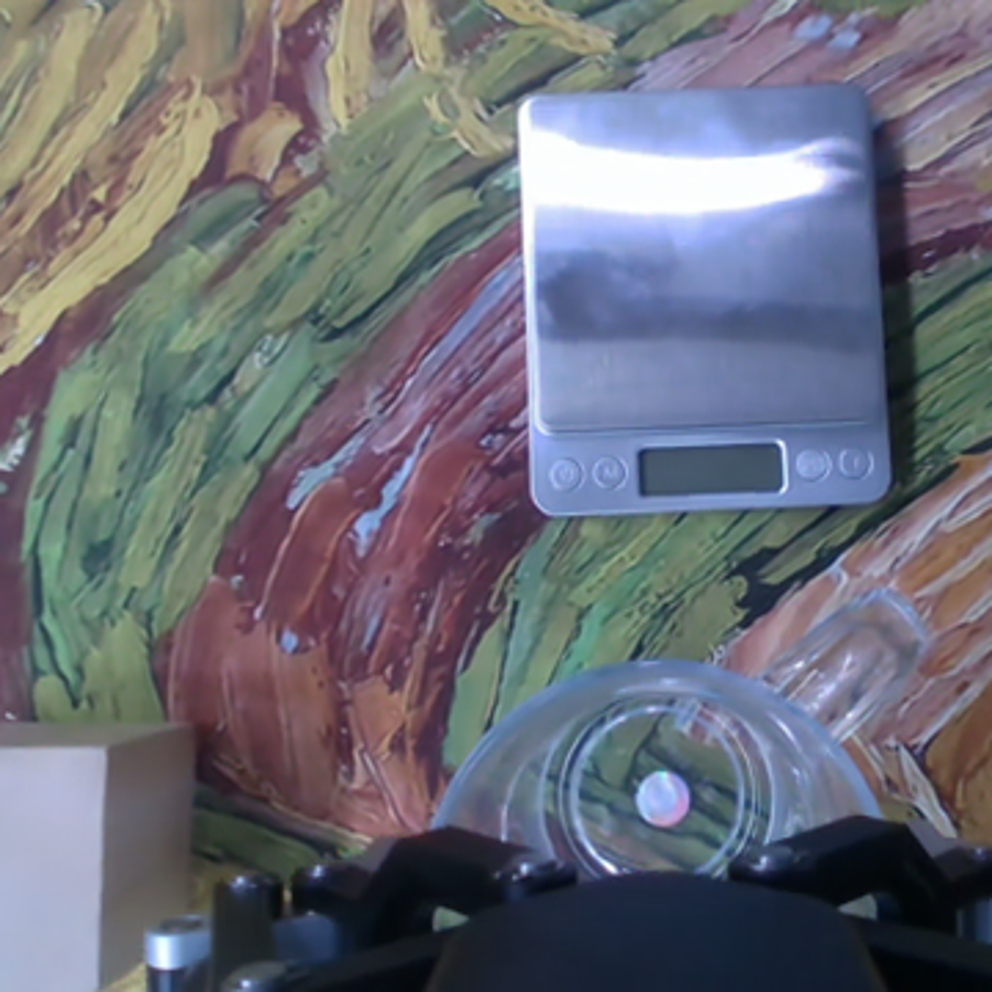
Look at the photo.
What gripper opening do I need for the flat grey scale? Don't use digits.
Eleven centimetres.
What distance separates the cup at pixel (662, 783) from the flat grey scale at pixel (704, 293)? Don't use digits.
Fourteen centimetres.
Find the depth of the flat grey scale. Don't use digits.
Thirty-seven centimetres.
What depth does the camera see the cup at? Don't use digits.
Thirty-six centimetres.
